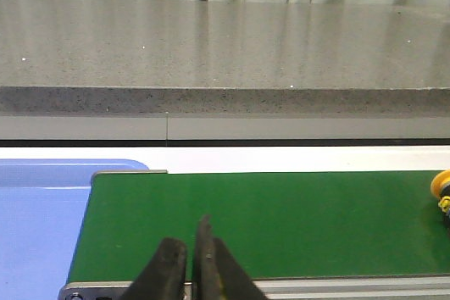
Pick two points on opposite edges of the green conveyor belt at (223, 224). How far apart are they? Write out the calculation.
Real span ≈ 32.0 cm
Endpoints: (82, 228), (440, 220)
Apparent span = √((440 - 82)² + (228 - 220)²) = 358 px
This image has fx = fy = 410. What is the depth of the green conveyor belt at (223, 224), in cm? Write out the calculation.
Distance from the camera = focal length · real span / apparent span = 410 · 32.0 / 358 = 36.6 cm
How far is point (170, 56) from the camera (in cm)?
69.9
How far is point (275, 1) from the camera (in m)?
1.105
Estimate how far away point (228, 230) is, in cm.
36.5
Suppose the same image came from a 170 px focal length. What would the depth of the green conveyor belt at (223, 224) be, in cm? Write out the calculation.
Distance from the camera = focal length · real span / apparent span = 170 · 32.0 / 358 = 15.2 cm
